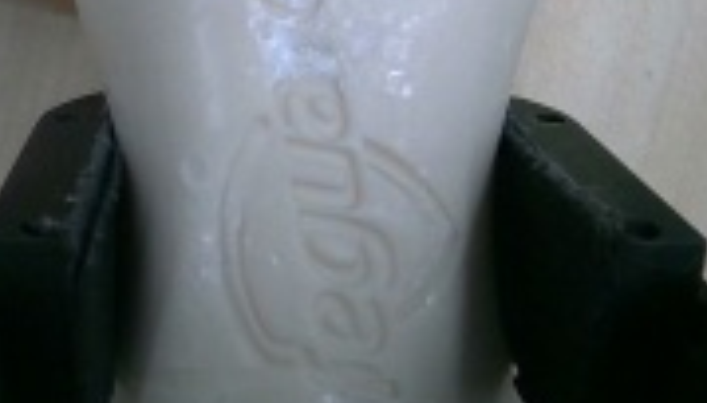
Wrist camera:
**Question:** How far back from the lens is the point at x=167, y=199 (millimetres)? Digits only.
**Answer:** 74

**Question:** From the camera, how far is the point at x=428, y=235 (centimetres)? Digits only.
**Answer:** 7.7

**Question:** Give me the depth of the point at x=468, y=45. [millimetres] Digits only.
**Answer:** 78

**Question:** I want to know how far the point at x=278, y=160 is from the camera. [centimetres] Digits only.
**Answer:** 7.3

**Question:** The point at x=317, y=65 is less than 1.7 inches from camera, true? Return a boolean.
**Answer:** false

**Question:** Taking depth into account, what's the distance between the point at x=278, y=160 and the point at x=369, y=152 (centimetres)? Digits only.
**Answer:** 0.8

